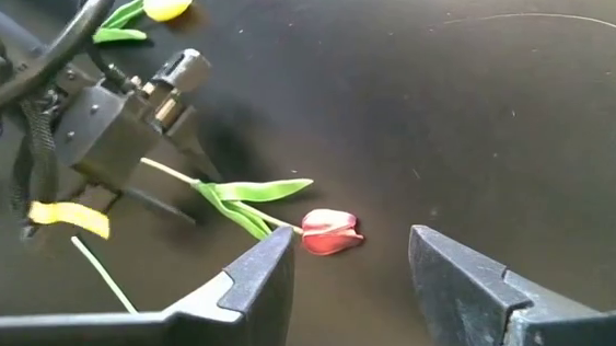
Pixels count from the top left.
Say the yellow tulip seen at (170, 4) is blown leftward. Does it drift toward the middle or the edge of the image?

The edge

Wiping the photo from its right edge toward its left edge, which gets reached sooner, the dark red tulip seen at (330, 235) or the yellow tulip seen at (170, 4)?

The dark red tulip

